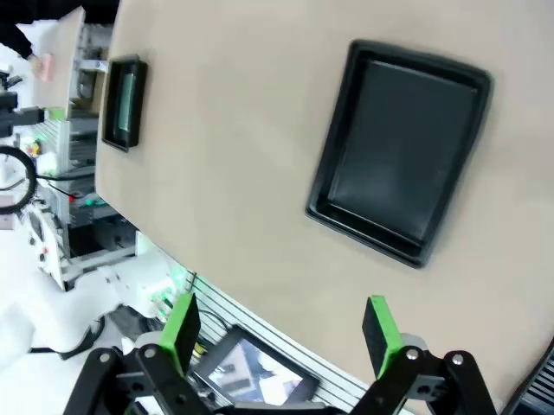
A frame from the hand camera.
[request] Estimate the distance that separates the spot at (314, 98) and the spot at (442, 373).
A: 0.310 metres
B: 0.571 metres
[reply] A
[request] Is the spot at (314, 98) or the spot at (489, 287) the nearer one?
A: the spot at (314, 98)
B: the spot at (489, 287)
[reply] B
[request] Work out how far the spot at (293, 25) is from the camera's viewpoint.
A: 0.660 metres
B: 0.325 metres
C: 0.160 metres
D: 1.341 metres
[reply] B
